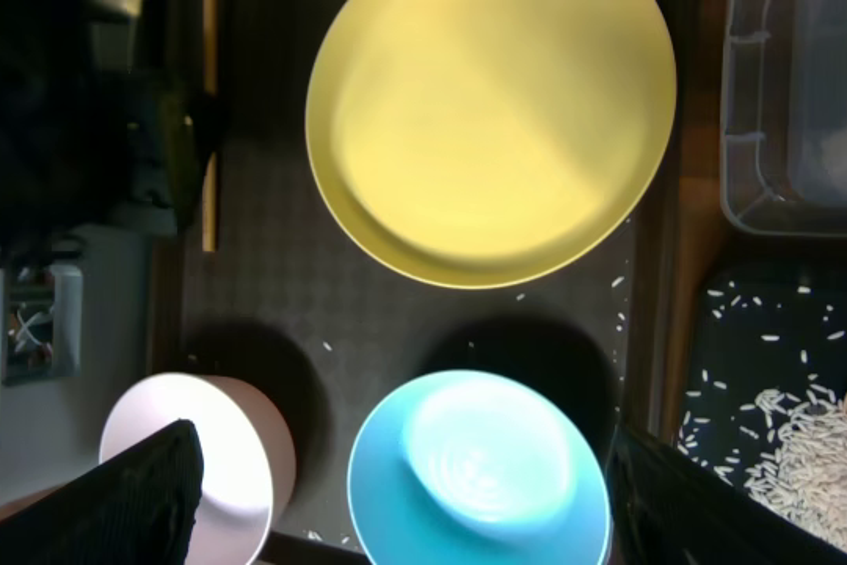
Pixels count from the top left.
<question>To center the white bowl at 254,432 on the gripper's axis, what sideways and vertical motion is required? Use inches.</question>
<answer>3.0 in to the left, then 4.3 in down</answer>
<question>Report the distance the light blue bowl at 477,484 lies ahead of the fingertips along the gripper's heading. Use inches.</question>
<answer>5.2 in</answer>
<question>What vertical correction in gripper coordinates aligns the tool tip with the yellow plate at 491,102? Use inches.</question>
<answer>1.8 in up</answer>
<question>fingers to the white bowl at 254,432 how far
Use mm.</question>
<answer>190 mm</answer>
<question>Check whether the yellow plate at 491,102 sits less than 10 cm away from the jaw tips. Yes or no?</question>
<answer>no</answer>
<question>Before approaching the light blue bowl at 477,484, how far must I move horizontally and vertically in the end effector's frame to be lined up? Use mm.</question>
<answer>42 mm to the right, then 142 mm down</answer>
